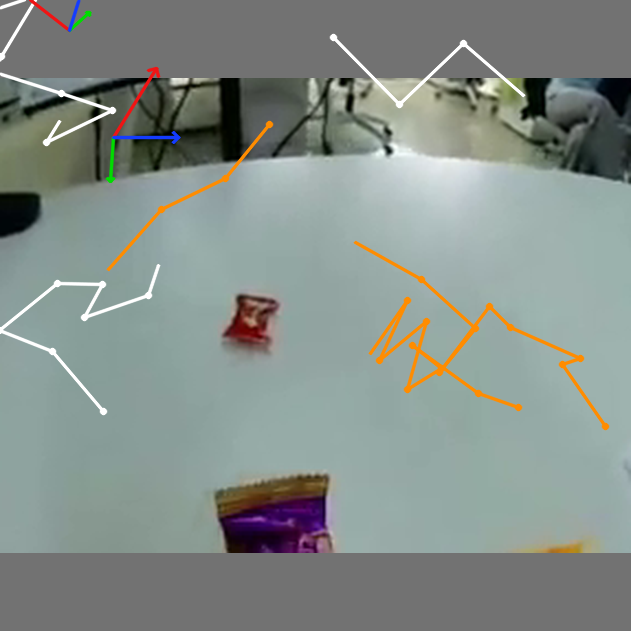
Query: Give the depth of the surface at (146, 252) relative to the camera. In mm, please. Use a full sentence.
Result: The image puts the surface at (146, 252) at a depth of 382 mm.
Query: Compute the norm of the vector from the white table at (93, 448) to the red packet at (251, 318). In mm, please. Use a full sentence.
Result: A string stretched from the white table at (93, 448) to the red packet at (251, 318) would measure 134 mm.
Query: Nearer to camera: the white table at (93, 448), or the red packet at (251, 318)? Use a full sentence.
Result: Of the white table at (93, 448) and the red packet at (251, 318), the one in front from the camera's view is the white table.
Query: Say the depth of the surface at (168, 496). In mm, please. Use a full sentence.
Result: Along the camera's viewing axis, the surface at (168, 496) is 224 mm out.
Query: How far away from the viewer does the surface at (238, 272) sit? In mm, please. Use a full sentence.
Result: From the lens, the surface at (238, 272) is about 369 mm away.
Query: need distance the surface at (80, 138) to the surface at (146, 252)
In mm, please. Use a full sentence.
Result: As the crow flies, the surface at (80, 138) to the surface at (146, 252) is 2823 mm.
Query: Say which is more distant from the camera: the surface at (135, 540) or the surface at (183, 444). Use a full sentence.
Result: From the camera's viewpoint, the farther of the surface at (135, 540) and the surface at (183, 444) is the surface at (183, 444).
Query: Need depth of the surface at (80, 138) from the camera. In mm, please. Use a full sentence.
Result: Seen from the camera, the surface at (80, 138) lies at a depth of 2594 mm.
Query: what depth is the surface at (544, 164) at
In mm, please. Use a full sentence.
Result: The image puts the surface at (544, 164) at a depth of 2885 mm.
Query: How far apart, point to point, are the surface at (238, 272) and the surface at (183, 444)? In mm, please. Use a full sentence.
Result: From the surface at (238, 272) to the surface at (183, 444) it is 161 mm.
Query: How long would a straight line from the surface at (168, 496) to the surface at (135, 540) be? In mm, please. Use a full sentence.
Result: In the real scene, the surface at (168, 496) and the surface at (135, 540) are separated by 30 mm, point to point.
